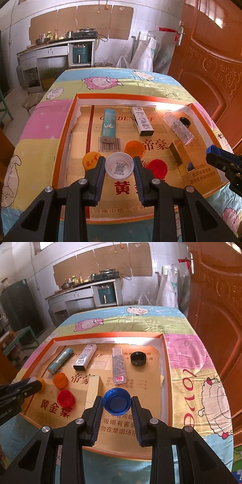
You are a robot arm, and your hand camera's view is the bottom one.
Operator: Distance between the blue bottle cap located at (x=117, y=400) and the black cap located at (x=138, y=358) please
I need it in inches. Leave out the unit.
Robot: 4.3
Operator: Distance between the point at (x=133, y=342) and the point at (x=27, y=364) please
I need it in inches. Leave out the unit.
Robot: 13.0
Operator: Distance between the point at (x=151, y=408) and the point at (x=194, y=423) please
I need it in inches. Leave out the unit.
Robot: 2.8
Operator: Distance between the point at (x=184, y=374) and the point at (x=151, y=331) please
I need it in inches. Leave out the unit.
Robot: 6.5
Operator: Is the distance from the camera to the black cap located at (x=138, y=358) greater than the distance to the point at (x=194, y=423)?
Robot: yep
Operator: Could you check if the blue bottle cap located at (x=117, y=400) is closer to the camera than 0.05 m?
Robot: nope
